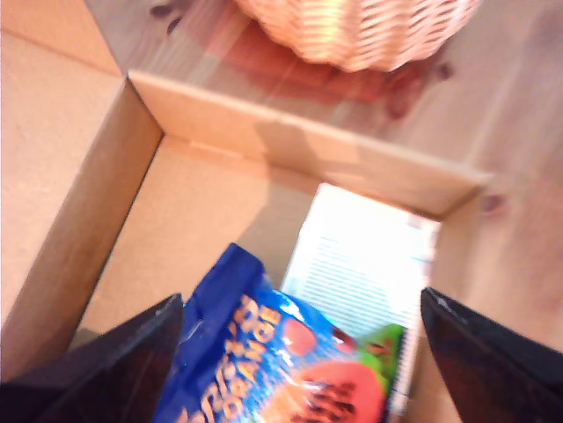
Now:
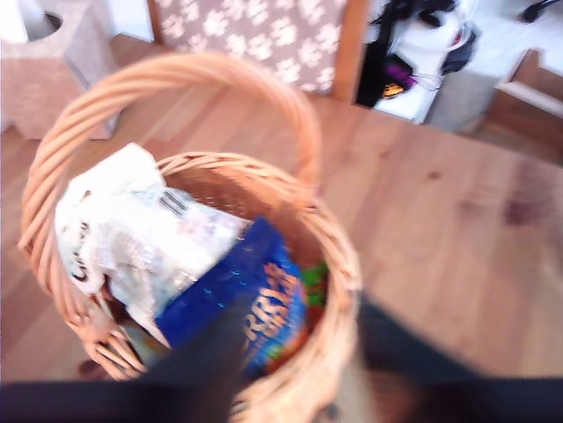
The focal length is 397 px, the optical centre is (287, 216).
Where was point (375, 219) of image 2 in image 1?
out of view
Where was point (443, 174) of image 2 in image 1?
out of view
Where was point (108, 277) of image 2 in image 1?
out of view
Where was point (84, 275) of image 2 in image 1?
out of view
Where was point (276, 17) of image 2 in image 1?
out of view
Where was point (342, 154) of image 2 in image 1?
out of view
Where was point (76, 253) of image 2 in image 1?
out of view
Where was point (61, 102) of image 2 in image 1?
out of view
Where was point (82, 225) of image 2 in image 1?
out of view
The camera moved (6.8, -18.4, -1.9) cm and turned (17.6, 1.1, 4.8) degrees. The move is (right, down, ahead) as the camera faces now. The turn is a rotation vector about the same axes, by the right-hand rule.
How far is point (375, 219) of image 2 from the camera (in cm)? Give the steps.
In image 1: out of view, so can't triangulate
Depth by eye ≈ 42.5 cm
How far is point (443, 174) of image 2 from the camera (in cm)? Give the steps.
In image 1: out of view, so can't triangulate
Depth by eye ≈ 45.5 cm
